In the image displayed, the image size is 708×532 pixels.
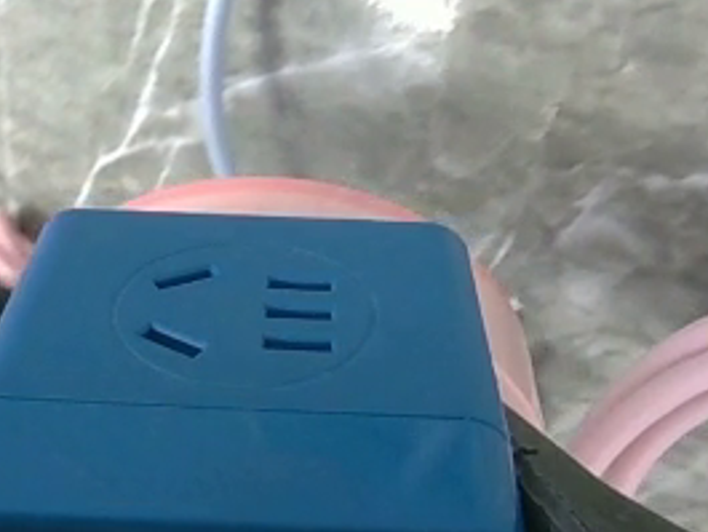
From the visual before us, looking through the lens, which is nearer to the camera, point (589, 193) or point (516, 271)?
point (589, 193)

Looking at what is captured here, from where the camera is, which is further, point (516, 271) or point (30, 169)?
point (30, 169)

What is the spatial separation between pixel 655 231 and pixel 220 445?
0.635 feet

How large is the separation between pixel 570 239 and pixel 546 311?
2.3cm

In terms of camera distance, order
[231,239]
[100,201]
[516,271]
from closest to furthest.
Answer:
1. [231,239]
2. [516,271]
3. [100,201]

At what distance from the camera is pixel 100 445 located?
10.0cm

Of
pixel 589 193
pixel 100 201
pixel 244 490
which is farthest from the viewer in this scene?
pixel 100 201

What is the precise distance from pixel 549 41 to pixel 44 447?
20.3cm

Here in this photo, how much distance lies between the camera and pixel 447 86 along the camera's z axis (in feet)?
0.962

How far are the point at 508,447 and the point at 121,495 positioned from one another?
0.126 feet

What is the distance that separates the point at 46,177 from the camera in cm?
41.7

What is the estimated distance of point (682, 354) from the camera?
0.244m

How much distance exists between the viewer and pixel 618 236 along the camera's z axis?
27.7 cm

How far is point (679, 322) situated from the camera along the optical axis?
0.904 ft

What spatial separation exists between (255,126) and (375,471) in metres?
0.252

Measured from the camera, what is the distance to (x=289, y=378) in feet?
0.361

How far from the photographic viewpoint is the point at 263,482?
0.319ft

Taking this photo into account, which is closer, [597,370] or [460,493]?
[460,493]

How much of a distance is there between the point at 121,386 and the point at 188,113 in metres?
0.260

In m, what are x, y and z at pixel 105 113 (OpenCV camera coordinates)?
(-0.092, -0.056, 0.383)

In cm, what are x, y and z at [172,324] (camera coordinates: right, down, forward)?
(-2.0, 0.7, 11.6)

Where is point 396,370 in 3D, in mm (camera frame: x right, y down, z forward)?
(4, 11, 112)

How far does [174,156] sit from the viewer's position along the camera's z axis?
368 millimetres
